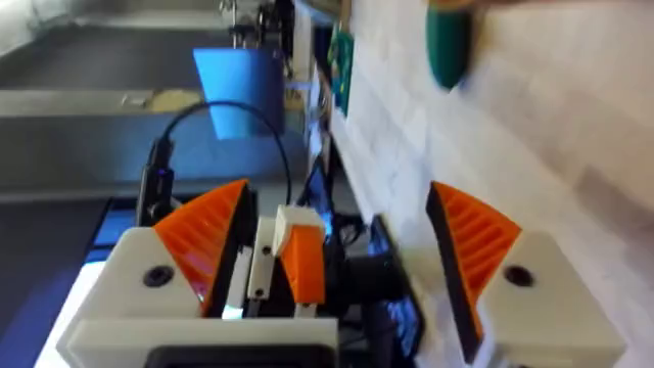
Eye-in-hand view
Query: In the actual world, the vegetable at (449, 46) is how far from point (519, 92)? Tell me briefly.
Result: It's about 0.08 m.
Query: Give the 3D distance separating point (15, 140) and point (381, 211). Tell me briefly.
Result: 4.74 m or so.
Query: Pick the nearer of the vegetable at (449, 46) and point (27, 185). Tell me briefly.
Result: Going with the vegetable at (449, 46).
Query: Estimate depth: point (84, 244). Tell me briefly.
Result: Roughly 3.55 m from the viewpoint.
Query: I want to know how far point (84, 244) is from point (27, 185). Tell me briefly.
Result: Straight line: 1.13 m.
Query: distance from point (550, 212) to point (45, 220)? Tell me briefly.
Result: Around 4.54 m, point to point.
